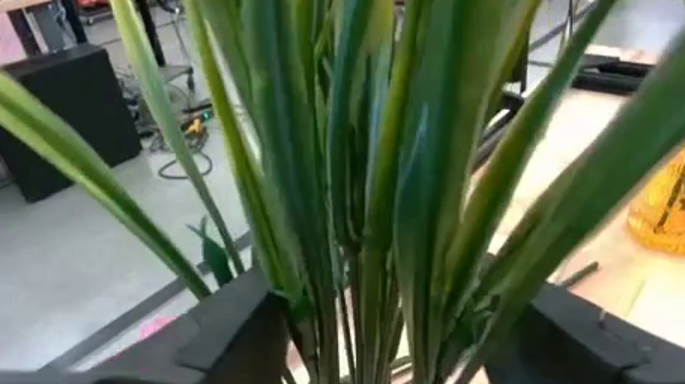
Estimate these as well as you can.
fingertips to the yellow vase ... 14.4 inches.
